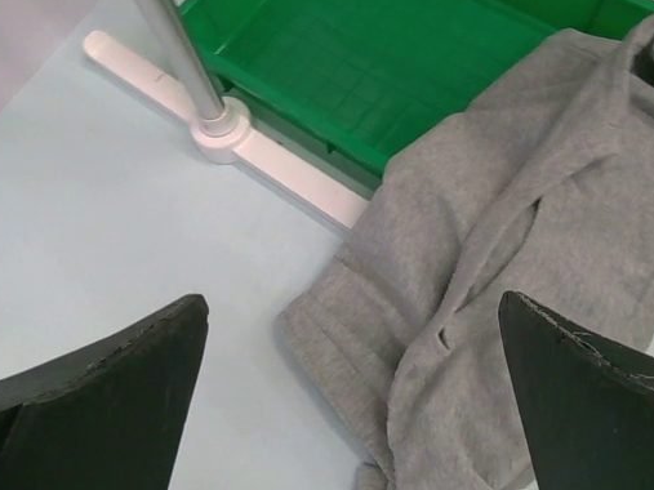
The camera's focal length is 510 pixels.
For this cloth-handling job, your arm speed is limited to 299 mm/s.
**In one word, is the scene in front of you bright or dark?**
Bright

**What's the 3D distance the spot at pixel <181, 356> to the green tray @ <379, 23>? Answer in centimetres. No need to be exact. Write numbers in words.**
Forty-five centimetres

**distance camera the green tray @ <379, 23>
Answer in centimetres. No need to be exact. Write numbers in words.**
Forty-nine centimetres

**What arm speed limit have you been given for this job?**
My arm speed limit is 299 mm/s.

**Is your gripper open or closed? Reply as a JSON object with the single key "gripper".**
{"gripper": "open"}

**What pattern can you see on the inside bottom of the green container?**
Faint grid of lines

